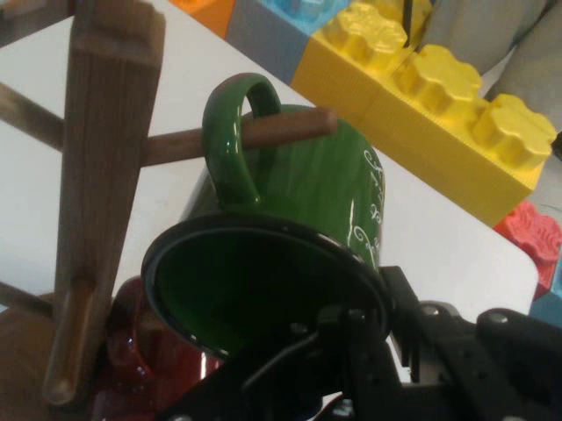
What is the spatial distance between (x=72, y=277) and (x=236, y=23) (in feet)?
2.701

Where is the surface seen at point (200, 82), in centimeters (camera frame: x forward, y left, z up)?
(59.9, 9.1, 14.4)

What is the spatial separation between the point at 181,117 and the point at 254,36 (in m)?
0.446

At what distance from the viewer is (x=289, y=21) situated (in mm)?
906

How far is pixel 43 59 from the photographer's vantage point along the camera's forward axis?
545 millimetres

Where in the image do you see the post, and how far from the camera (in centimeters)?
(101, 167), 16.4 centimeters

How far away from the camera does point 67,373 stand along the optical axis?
0.539 feet

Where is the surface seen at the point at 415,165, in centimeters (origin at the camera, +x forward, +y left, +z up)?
(93.2, -23.5, 7.8)

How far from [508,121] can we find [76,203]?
0.829m

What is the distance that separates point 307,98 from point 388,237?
473 millimetres

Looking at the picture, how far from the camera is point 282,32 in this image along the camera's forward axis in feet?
3.012

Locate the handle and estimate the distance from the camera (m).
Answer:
(229, 140), 0.152 m

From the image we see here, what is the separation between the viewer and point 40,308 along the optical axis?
255 millimetres

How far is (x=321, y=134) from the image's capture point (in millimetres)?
167

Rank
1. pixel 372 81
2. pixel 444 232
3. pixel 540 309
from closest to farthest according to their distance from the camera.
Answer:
1. pixel 444 232
2. pixel 372 81
3. pixel 540 309

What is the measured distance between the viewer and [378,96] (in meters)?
0.897

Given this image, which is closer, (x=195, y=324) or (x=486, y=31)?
(x=195, y=324)

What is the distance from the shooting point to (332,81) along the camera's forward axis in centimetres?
92.4

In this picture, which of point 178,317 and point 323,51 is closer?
point 178,317
